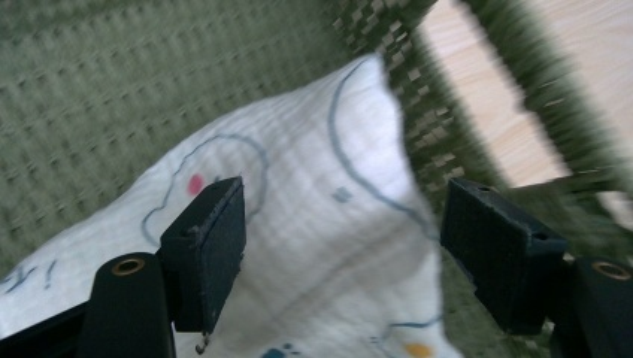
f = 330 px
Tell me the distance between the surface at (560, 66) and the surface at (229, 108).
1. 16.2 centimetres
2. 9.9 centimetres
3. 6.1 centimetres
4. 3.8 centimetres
1
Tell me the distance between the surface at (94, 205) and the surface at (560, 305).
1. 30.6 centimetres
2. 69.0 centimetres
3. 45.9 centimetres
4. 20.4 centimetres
4
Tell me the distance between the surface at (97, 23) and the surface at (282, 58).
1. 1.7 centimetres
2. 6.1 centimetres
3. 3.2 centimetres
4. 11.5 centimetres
4
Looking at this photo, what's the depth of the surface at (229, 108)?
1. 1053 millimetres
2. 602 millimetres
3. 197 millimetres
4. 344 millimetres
3
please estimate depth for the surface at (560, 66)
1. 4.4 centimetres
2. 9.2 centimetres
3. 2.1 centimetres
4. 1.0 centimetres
2
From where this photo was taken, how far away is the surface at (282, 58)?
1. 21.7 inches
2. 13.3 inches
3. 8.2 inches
3
